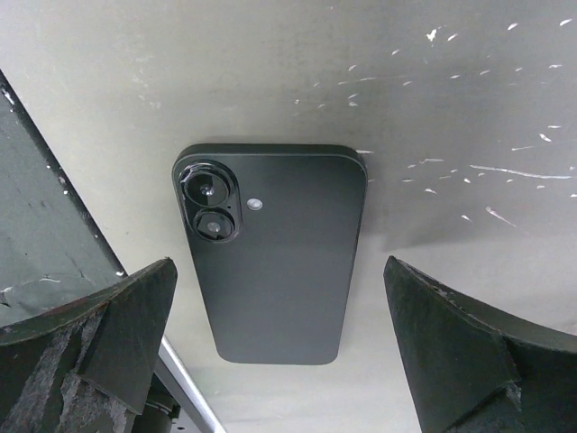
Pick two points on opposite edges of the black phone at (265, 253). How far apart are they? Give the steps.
True size ≈ 7.2 cm
Edges: (191, 253), (354, 255)
Size in pixels = √((354 − 191)² + (255 − 253)²) = 163 px
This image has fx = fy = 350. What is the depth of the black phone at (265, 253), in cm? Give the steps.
Distance = focal length × true size ÷ size in pixels = 350 × 7.2 ÷ 163 = 15.5 cm
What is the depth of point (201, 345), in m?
0.218
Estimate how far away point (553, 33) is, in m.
0.100
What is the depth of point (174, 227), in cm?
15.4
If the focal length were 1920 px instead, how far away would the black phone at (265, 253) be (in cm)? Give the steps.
Distance = focal length × true size ÷ size in pixels = 1920 × 7.2 ÷ 163 = 84.8 cm
